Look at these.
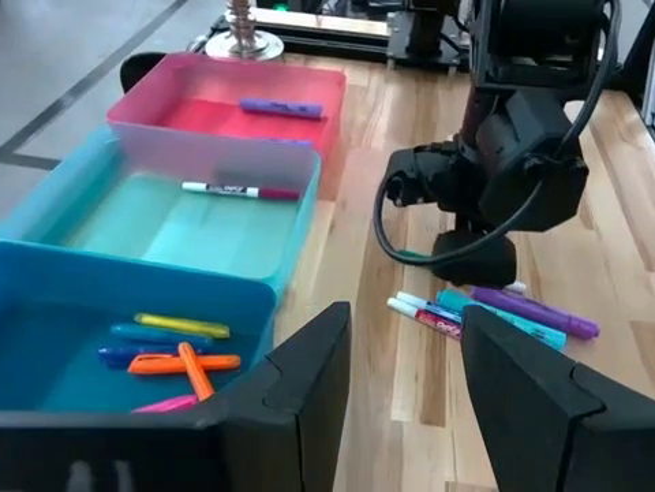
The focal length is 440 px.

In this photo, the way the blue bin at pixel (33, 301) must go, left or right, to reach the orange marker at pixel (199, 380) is right.
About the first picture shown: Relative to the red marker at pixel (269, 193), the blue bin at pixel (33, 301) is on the left in the image.
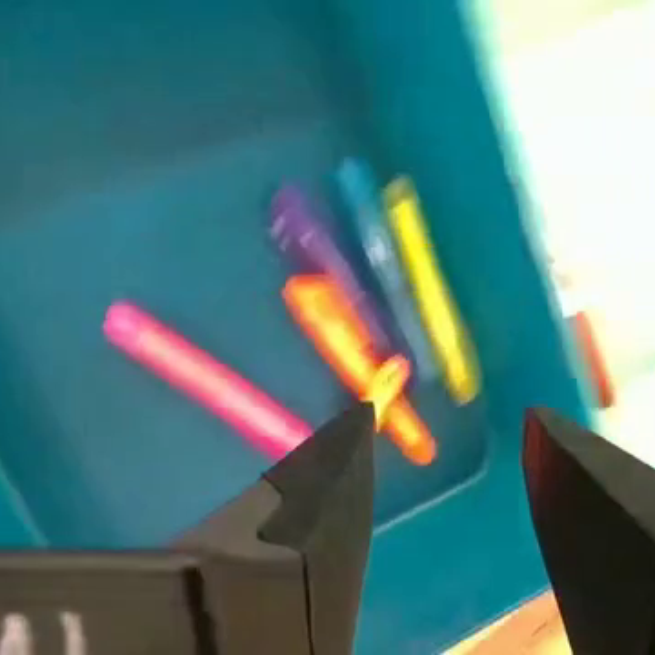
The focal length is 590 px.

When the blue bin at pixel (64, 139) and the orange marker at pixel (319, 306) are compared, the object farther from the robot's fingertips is the blue bin.
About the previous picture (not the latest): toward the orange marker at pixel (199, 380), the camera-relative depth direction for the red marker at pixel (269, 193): closer
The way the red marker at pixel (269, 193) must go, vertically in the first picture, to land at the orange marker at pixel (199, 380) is down.
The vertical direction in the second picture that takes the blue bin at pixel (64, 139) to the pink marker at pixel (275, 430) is down.
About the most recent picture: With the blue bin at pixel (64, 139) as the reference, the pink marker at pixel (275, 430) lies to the right in the picture.
